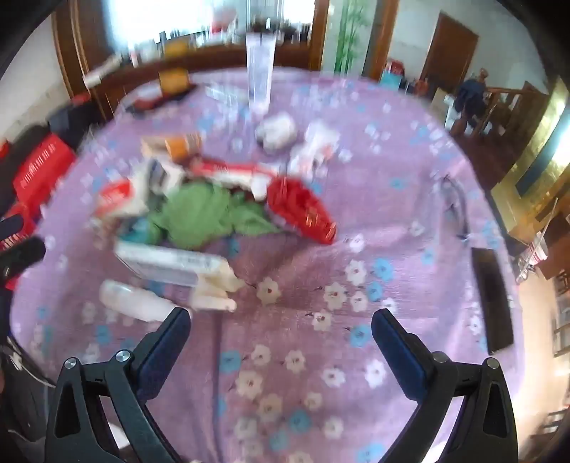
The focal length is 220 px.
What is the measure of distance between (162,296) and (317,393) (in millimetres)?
185

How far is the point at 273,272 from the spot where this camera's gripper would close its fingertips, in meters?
0.108

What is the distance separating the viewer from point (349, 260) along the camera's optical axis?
0.818ft

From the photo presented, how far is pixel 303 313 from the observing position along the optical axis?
210mm

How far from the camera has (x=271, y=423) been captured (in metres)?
0.141

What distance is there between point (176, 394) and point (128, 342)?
0.078m

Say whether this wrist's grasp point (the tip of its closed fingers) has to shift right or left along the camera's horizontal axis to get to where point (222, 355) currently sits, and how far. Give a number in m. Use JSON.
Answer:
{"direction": "left", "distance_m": 0.055}

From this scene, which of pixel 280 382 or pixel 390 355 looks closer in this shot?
pixel 390 355

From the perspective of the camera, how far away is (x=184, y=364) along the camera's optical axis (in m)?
0.165

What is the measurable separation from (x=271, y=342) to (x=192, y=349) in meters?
0.076

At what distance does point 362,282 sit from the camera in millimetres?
232

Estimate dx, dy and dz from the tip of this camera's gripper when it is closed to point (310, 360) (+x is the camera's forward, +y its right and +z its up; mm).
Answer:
(52, 26, -69)

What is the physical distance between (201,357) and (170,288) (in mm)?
84

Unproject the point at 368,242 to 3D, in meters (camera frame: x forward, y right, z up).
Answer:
(0.267, 0.112, 0.005)

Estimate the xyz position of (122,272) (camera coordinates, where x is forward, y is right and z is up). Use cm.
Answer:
(22.4, -20.4, -3.3)

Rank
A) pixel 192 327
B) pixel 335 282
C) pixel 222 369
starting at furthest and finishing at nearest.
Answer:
pixel 335 282, pixel 192 327, pixel 222 369

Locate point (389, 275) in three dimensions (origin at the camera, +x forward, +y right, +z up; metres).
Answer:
(0.237, 0.129, -0.035)

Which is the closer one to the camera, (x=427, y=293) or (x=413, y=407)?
(x=413, y=407)

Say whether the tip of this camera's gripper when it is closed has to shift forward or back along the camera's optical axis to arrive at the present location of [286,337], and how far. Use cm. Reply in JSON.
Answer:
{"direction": "forward", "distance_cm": 6.6}

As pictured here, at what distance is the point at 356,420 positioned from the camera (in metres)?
0.141

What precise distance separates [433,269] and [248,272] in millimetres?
241

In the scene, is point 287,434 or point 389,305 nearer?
point 287,434

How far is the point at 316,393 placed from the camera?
0.161m

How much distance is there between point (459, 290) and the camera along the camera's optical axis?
0.220 m

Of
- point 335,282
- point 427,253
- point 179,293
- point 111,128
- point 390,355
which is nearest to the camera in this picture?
point 390,355

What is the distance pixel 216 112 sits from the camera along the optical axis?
1.434 ft

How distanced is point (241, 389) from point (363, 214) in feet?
0.876
